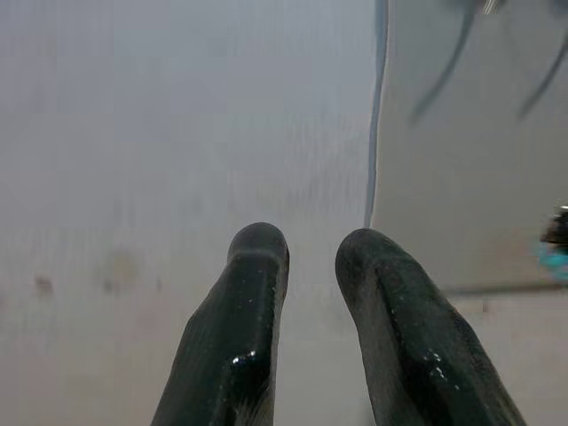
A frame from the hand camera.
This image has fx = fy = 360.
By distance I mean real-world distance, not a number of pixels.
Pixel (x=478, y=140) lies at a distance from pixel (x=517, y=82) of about 4 centimetres.
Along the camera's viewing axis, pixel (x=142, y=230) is 20 centimetres out.
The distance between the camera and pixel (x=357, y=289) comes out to 9 centimetres.
